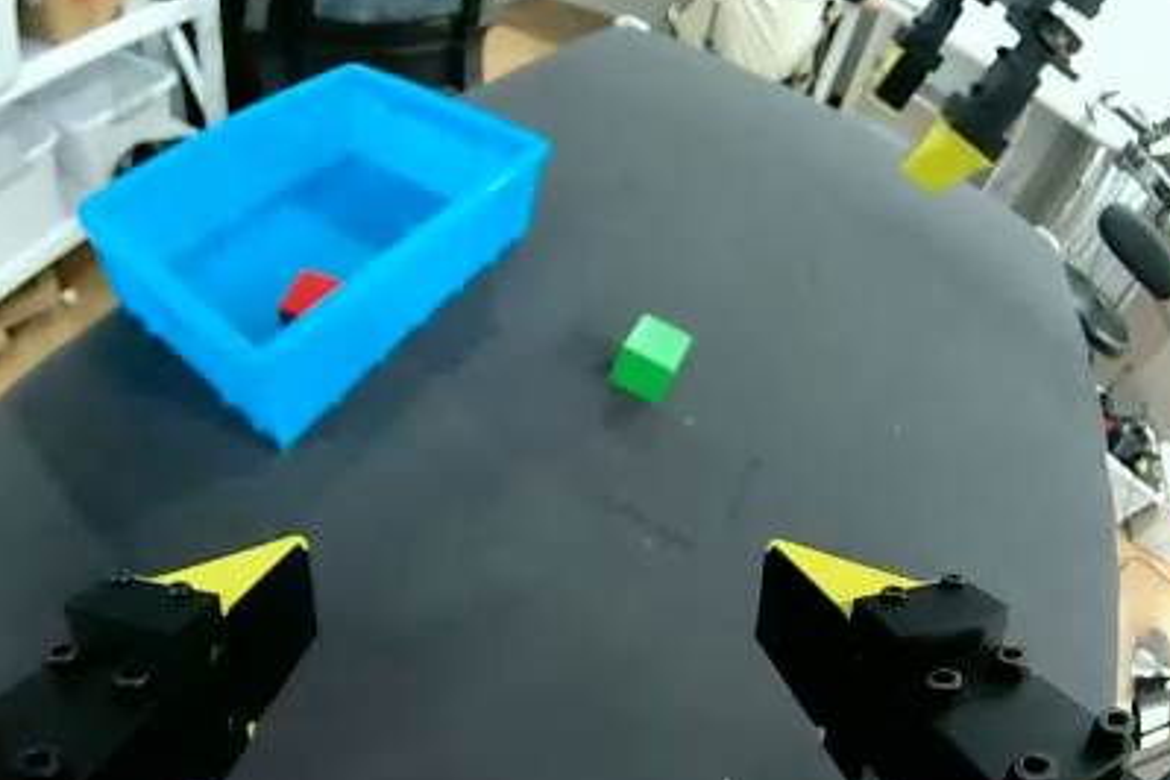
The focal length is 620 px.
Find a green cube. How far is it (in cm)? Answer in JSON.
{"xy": [649, 359], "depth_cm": 31.3}
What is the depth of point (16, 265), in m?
1.005
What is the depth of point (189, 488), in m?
0.244
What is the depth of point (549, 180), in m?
0.467
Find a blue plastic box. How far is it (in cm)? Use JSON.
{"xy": [370, 177], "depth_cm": 42.3}
